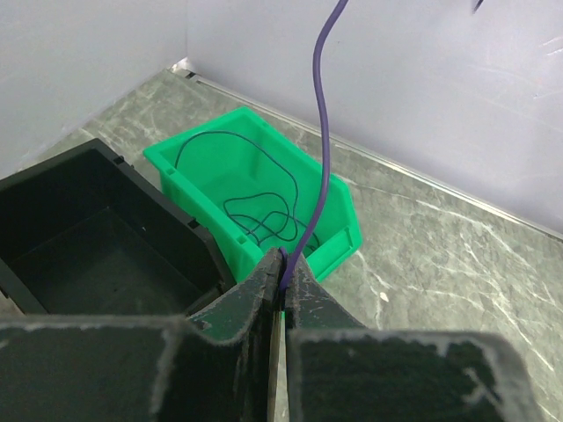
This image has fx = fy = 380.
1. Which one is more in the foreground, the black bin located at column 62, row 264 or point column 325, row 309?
point column 325, row 309
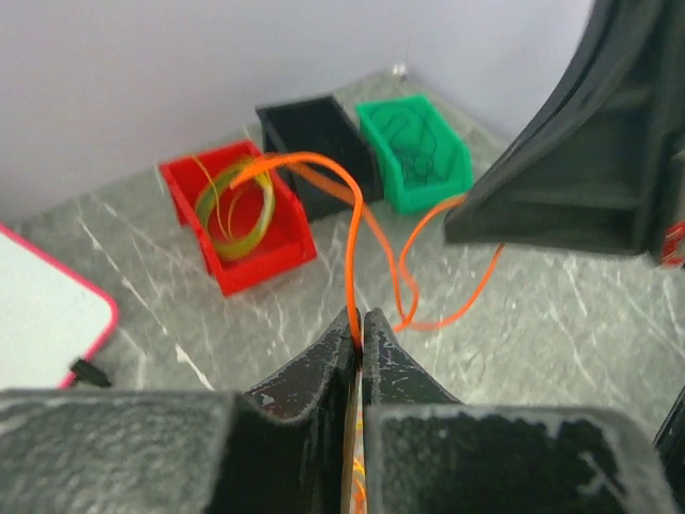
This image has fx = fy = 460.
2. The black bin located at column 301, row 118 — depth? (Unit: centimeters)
69.3
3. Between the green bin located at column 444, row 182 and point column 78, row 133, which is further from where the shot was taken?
green bin located at column 444, row 182
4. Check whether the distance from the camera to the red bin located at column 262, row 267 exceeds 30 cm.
Yes.
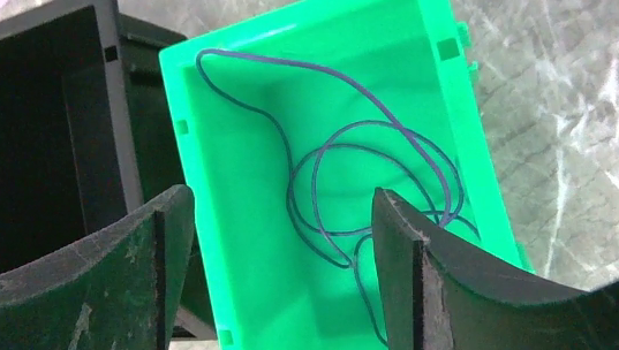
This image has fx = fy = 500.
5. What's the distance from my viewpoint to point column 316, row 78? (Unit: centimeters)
26.7
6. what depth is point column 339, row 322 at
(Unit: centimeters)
27.2
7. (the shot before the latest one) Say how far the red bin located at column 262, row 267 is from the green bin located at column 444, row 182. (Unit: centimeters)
32.1
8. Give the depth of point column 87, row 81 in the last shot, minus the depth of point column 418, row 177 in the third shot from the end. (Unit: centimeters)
-18.3
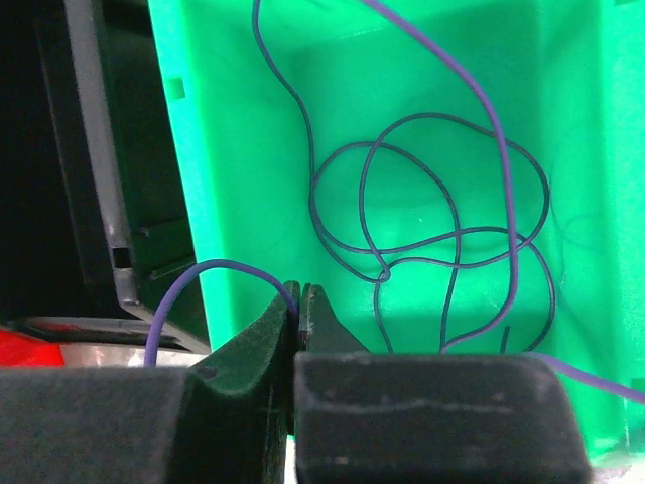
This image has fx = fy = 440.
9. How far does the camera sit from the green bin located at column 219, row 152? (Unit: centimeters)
13.3
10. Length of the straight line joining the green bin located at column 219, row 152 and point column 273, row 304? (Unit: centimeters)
4.9
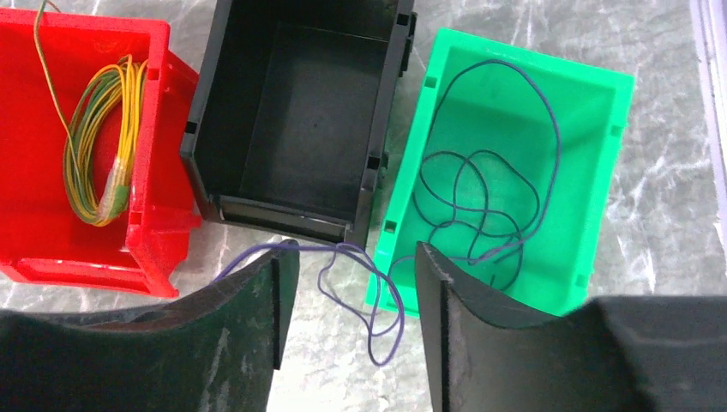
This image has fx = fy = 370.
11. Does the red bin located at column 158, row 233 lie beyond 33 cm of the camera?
No.
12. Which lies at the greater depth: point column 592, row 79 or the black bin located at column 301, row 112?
black bin located at column 301, row 112
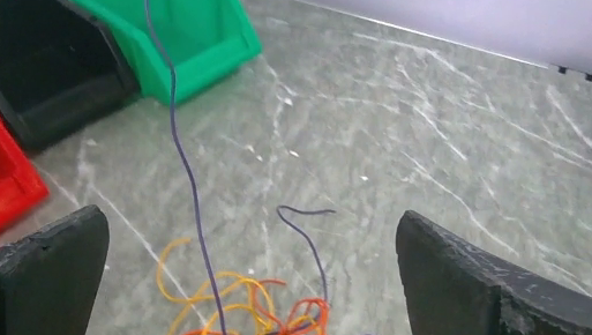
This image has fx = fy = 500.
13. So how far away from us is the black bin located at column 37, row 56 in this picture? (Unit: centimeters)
54.1
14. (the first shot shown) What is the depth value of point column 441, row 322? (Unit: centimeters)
36.6
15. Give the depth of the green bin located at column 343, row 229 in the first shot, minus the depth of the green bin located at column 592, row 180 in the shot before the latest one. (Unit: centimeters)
14.5
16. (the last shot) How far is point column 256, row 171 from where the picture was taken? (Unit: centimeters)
43.9
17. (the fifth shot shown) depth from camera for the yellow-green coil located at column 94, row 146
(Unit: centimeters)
29.9
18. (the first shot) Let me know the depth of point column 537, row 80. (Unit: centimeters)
41.7
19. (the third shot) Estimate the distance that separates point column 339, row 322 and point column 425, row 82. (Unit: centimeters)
13.4
